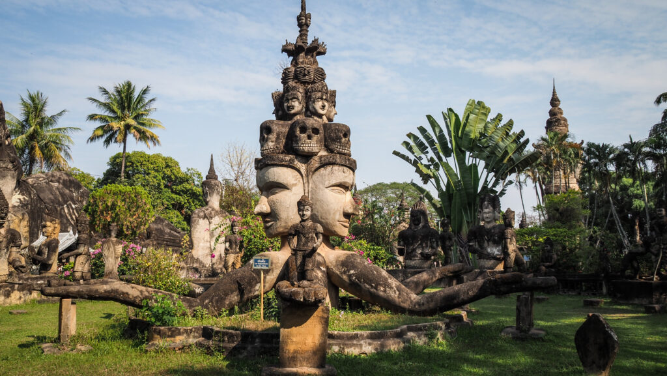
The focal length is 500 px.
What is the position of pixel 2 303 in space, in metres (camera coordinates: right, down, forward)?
(-8.02, 2.81, 12.18)

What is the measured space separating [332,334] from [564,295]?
12038 millimetres

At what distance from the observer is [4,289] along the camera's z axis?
40.5 feet

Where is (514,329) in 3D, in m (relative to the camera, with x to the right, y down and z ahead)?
(2.77, 2.16, 7.68)

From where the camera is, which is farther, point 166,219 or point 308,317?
point 166,219

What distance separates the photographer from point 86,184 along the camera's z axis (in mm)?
36438

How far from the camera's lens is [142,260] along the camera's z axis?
9930 mm

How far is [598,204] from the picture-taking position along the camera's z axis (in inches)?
1241

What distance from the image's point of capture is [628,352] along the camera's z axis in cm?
664

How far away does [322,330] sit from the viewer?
5012 millimetres

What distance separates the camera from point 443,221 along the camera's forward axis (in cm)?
1672

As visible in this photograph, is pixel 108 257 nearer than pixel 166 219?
Yes

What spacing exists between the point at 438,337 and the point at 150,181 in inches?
1285

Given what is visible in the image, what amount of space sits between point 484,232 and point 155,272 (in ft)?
32.2

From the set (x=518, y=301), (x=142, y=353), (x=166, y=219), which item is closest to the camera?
(x=142, y=353)

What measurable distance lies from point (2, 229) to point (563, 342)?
13.4 m

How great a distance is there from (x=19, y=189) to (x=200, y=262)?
6.13 meters

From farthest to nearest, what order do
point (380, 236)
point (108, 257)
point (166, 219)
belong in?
point (166, 219) > point (380, 236) > point (108, 257)

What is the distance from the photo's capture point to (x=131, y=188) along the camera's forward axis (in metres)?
26.0

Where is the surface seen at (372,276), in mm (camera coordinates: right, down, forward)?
(554, 1265, 7172)

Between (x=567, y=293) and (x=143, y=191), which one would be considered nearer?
(x=567, y=293)

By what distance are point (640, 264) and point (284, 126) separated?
45.5 ft

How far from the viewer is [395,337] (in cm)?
633
